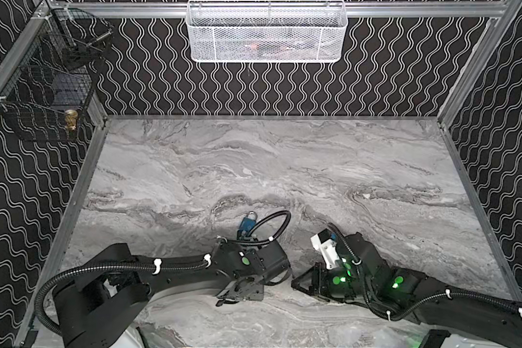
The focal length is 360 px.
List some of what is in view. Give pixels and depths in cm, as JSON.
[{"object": "brass padlock in basket", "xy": [71, 115], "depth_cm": 82.8}, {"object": "aluminium back horizontal rail", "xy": [492, 7], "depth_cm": 93.6}]
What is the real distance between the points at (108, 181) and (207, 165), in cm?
29.5
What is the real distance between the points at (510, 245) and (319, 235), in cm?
54.0
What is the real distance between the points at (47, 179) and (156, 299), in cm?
64.9
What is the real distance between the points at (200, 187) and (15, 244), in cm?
46.4
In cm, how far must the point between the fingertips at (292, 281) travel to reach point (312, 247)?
9.2
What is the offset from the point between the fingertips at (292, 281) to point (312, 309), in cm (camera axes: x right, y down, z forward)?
5.0, 7.7, 3.2
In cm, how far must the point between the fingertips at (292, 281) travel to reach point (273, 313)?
9.7
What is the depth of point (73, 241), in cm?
96.5
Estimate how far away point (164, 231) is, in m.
0.966
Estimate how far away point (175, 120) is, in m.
1.221
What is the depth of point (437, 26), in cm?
100.7
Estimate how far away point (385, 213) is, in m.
0.997
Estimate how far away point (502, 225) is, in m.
0.972
